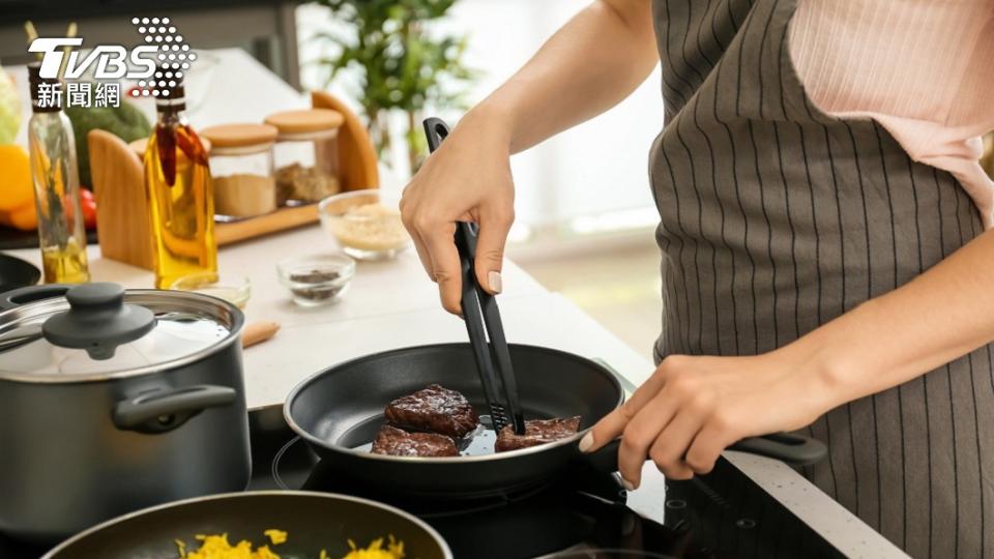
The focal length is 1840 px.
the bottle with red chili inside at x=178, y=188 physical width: 7 cm.
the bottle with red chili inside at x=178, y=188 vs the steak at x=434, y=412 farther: The bottle with red chili inside.
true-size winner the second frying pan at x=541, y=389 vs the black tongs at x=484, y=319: The second frying pan.
